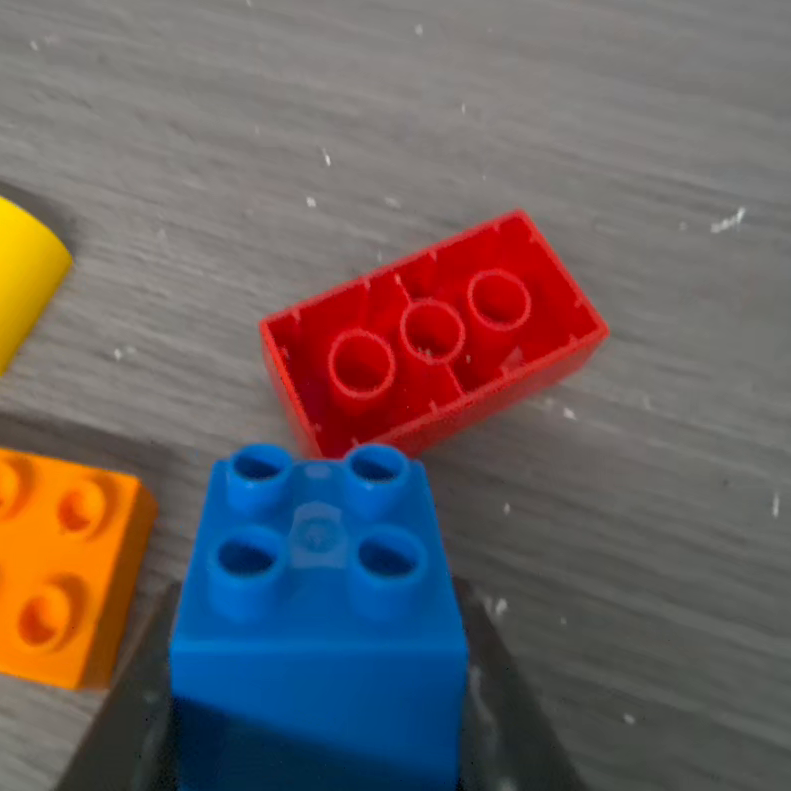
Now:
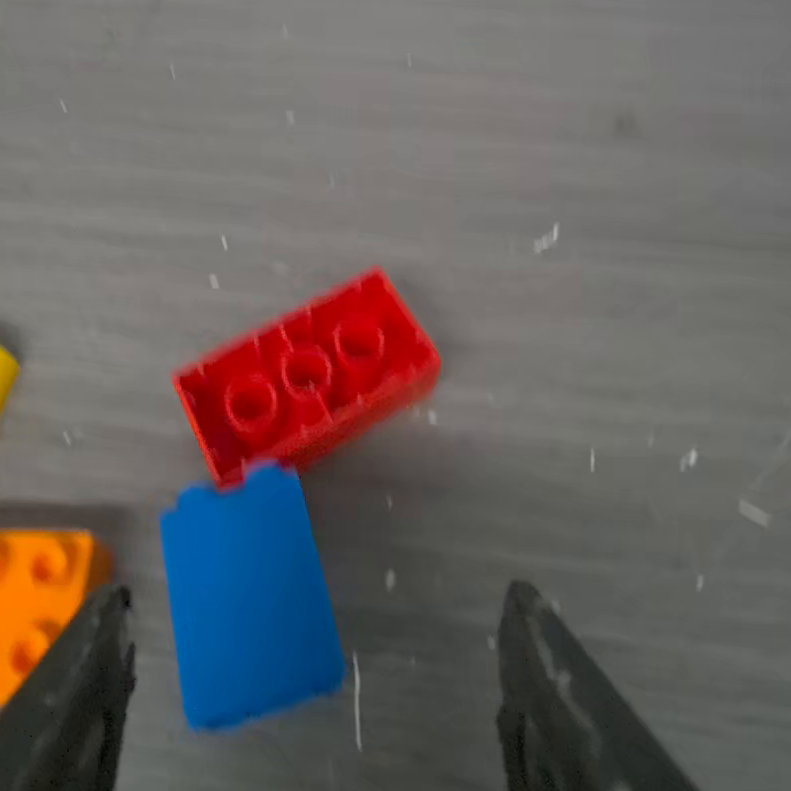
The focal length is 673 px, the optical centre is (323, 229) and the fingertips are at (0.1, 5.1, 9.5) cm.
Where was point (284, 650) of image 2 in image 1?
[394, 699]
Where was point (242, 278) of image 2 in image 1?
[345, 204]
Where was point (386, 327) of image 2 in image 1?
[534, 289]
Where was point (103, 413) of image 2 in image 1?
[164, 332]
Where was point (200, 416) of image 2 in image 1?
[293, 370]
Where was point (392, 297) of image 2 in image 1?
[543, 251]
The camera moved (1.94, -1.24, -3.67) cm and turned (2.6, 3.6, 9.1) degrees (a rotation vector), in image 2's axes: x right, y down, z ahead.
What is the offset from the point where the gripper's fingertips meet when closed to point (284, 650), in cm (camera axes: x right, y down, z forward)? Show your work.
Same point in image 1: (394, 699)
Lens distortion: small
Without the rotation = (394, 699) rotated by (-2.6, -3.6, -9.1) degrees = (431, 727)
Parallax in x = 431 − 284 = 147 px
Pixels from centre = 431 − 323 = 108 px
Depth = (focal length × move right − pixels from centre × move ahead) / parallax = (673 × 1.94 − 108 × (-3.67)) / 147 = (1305.62 − (-396.36)) / 147 = 1701.98 / 147 = 11.6 cm
Right of the camera ≈ -0.7 cm
Down from the camera ≈ 6.8 cm
Offset = (right, down, depth) − fingertips = (-0.7, 6.8, 11.6) − (0.1, 5.1, 9.5) = (-0.8, 1.7, 2.1) cm
Is that point where the fingertips would close? no
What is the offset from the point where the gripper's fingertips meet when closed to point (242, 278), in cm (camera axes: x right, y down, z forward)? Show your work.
Same point in image 1: (345, 204)
Lens distortion: small
Without the rotation = (345, 204) rotated by (-2.6, -3.6, -9.1) degrees = (301, 235)
Parallax in x = 301 − 242 = 59 px
Pixels from centre = 301 − 323 = -22 px
Depth = (focal length × move right − pixels from centre × move ahead) / parallax = (673 × 1.94 − (-22) × (-3.67)) / 59 = (1305.62 − 80.74) / 59 = 1224.88 / 59 = 20.8 cm
Right of the camera = (x − centre x) × depth / focal length = (242 − 323) × 20.8 / 673 = -2.5 cm
Down from the camera = (y − centre y) × depth / focal length = (278 − 229) × 20.8 / 673 = 1.5 cm
Offset = (right, down, depth) − fingertips = (-2.5, 1.5, 20.8) − (0.1, 5.1, 9.5) = (-2.6, -3.6, 11.3) cm
Is that point where the fingertips would close? no
